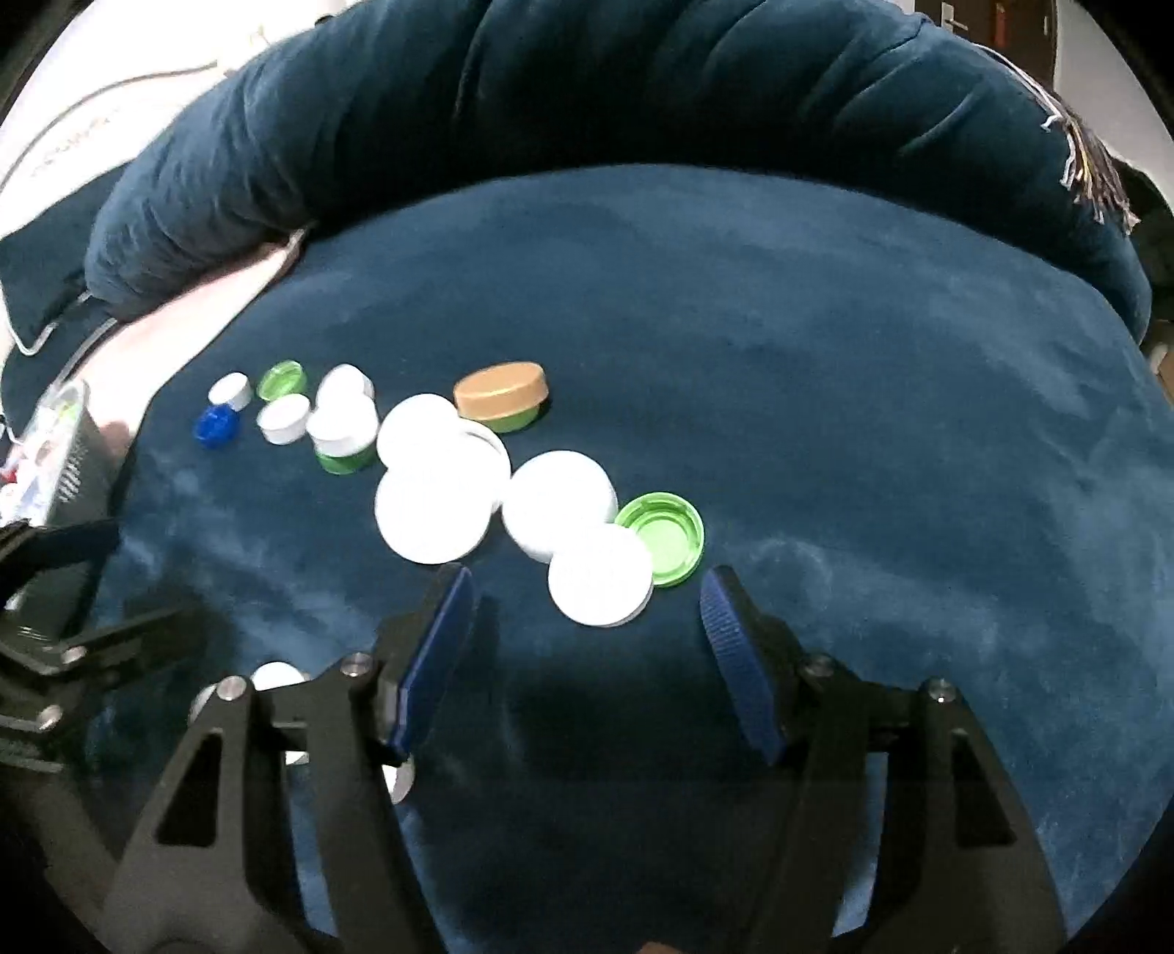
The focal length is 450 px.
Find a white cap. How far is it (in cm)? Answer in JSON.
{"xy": [560, 494], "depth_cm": 14.9}
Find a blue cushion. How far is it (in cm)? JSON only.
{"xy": [397, 100], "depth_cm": 29.0}
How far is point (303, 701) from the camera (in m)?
0.06
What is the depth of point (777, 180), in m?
0.34
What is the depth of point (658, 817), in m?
0.10
